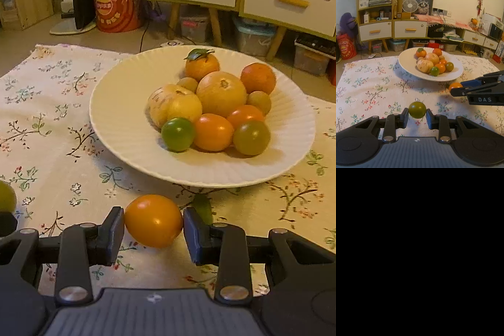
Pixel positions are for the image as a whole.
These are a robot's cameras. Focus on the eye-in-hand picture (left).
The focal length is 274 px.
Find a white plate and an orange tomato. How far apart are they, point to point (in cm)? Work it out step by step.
White plate: pixel (119, 136), depth ≈ 21.9 cm
Orange tomato: pixel (154, 220), depth ≈ 14.4 cm
Gap across the image ≈ 5.6 cm
Depth gap = 21.9 - 14.4 = 7.5 cm
Straight-line distance = √(gap across the image² + depth gap²) = √(5.6² + 7.5²) = 9.4 cm
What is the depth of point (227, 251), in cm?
8.1
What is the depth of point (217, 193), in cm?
21.3
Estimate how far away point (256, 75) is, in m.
0.251
